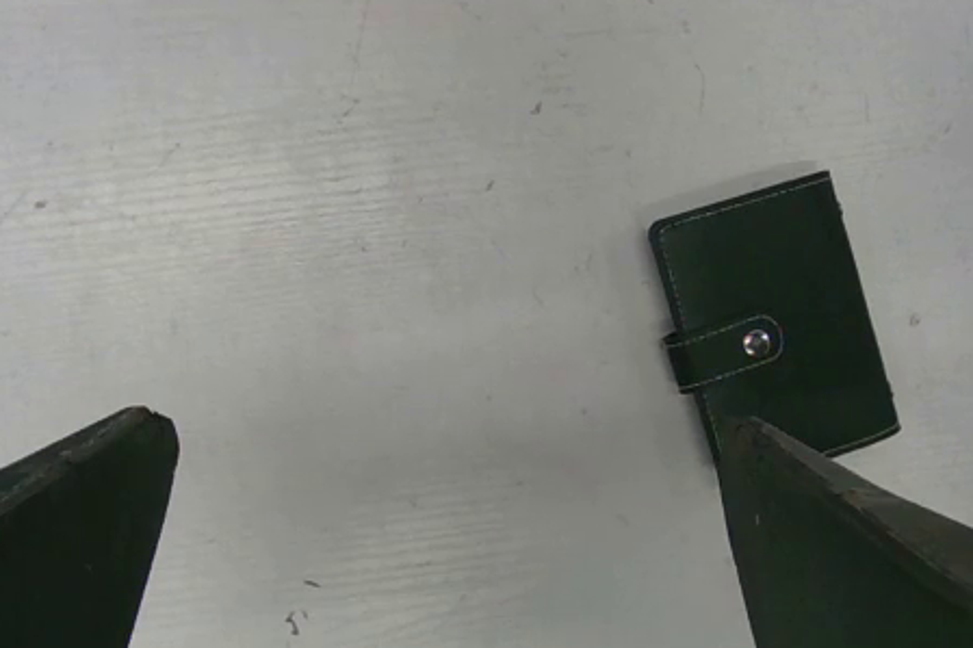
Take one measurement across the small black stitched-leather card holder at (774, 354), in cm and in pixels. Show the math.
Actual size: about 7.9 cm
Opposite edges: (670, 358), (866, 303)
Size in the image = sqrt((866 - 670)^2 + (358 - 303)^2) = 204 px
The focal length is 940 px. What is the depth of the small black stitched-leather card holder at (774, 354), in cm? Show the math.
Distance = focal length * actual size / size in the image = 940 * 7.9 / 204 = 36.4 cm
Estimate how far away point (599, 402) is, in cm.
35.9
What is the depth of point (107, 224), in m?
0.333
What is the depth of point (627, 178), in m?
0.357
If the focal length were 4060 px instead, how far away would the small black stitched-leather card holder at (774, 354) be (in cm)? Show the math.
Distance = focal length * actual size / size in the image = 4060 * 7.9 / 204 = 157.2 cm
